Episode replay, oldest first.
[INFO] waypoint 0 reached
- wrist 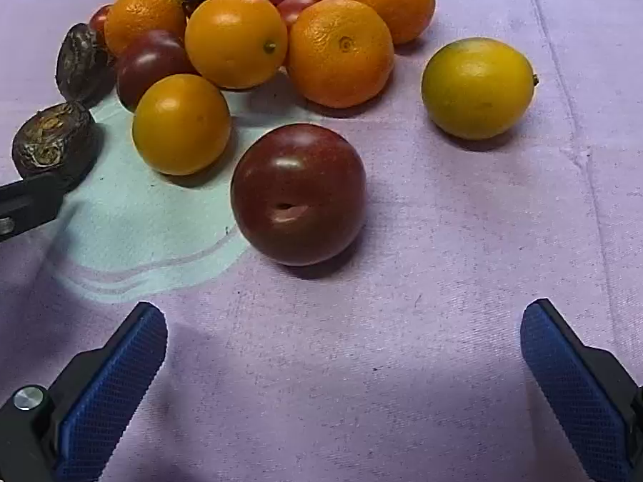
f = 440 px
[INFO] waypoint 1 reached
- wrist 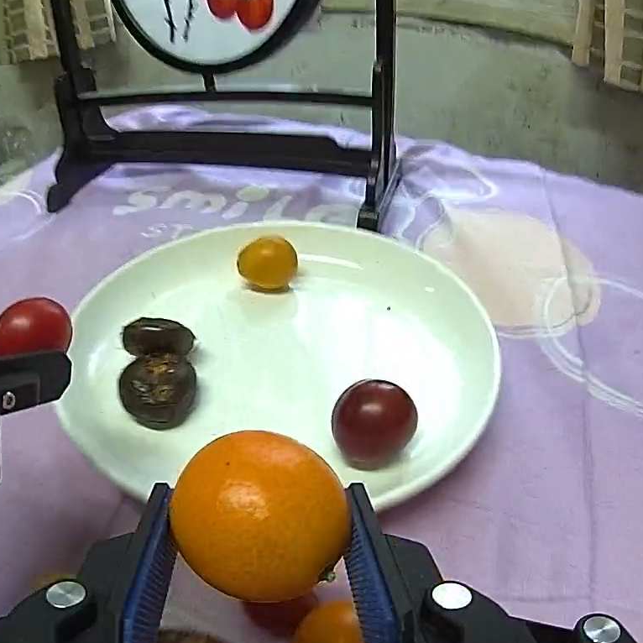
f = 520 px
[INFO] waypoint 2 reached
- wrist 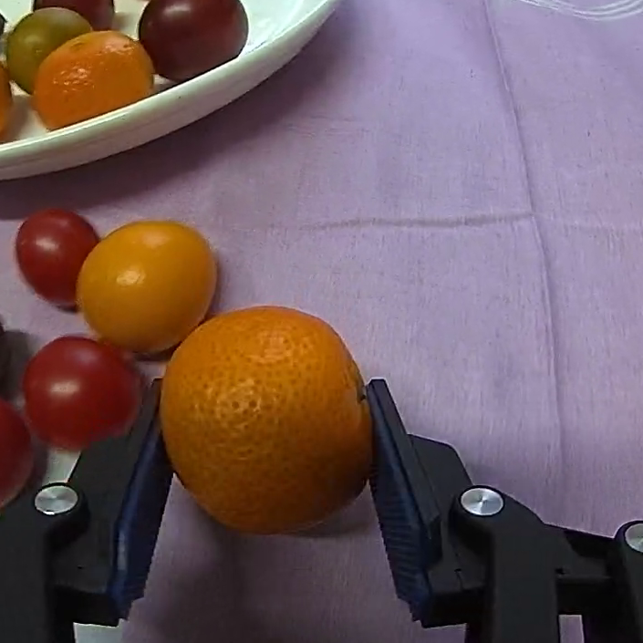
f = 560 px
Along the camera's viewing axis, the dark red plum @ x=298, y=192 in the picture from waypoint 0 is 12 centimetres out.
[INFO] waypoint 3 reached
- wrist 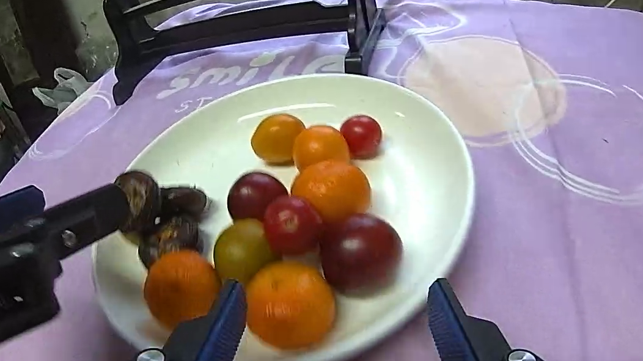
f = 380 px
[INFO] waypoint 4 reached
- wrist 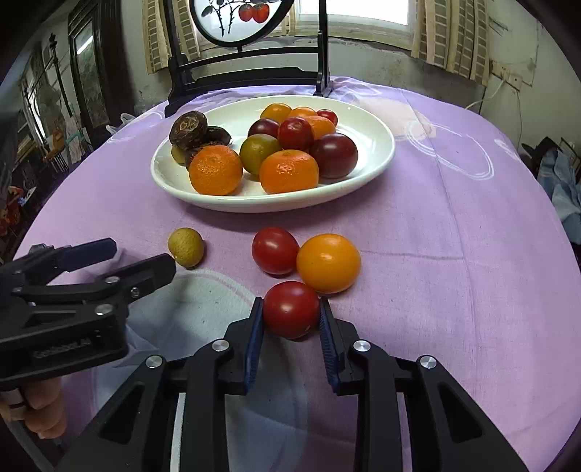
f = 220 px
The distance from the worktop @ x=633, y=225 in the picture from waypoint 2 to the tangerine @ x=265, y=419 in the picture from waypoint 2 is 14 centimetres.
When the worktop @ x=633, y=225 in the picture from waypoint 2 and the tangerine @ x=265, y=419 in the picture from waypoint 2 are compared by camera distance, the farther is the worktop.
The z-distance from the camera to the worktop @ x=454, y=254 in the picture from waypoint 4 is 14 centimetres.
